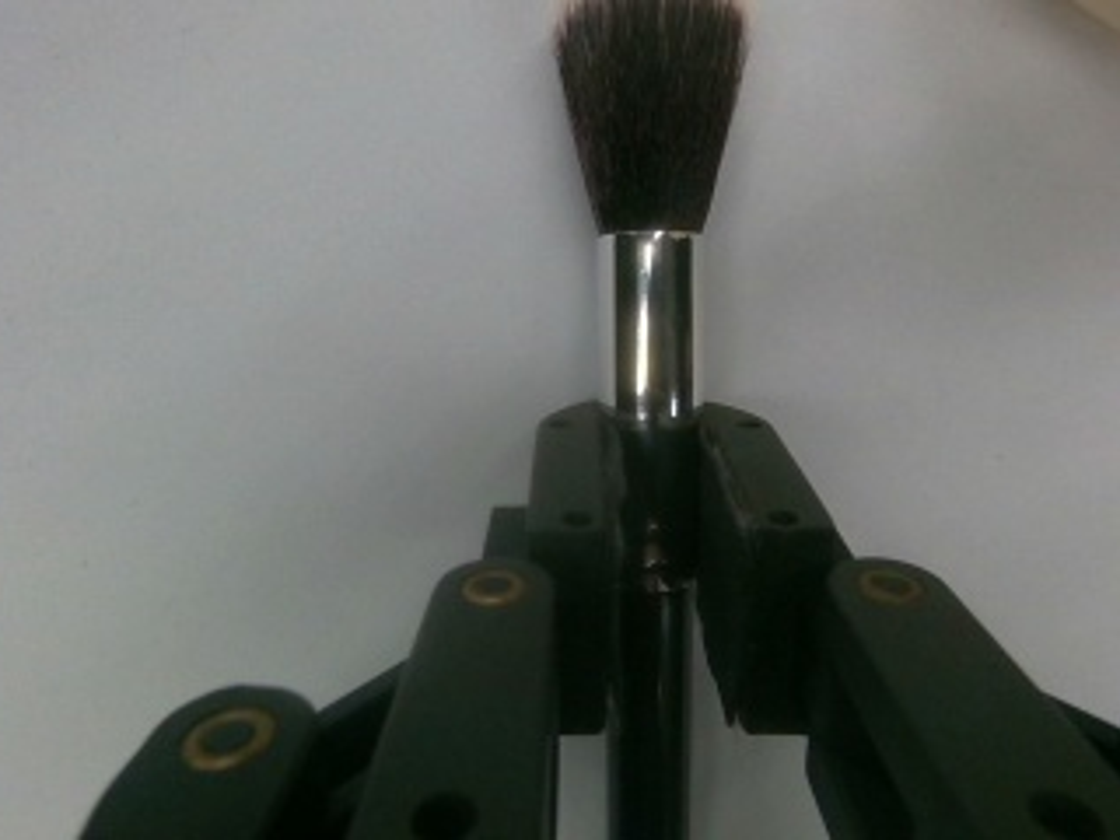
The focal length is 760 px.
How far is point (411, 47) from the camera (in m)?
0.099
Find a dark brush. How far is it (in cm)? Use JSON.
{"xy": [652, 54], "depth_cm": 7.6}
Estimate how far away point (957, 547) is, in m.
0.113
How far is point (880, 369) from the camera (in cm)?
10.9
